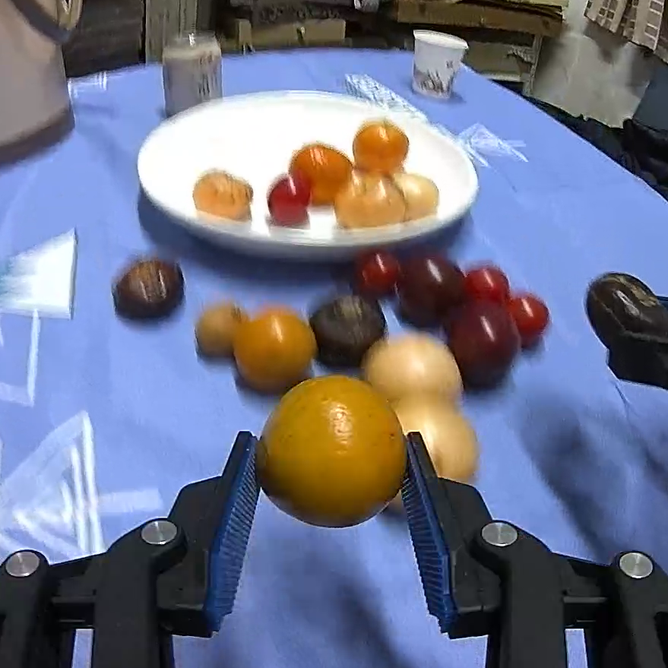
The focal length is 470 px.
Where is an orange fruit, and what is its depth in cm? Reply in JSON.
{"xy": [331, 451], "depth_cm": 9.8}
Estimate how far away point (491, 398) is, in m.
0.230
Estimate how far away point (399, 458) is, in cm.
10.6
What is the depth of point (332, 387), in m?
0.110
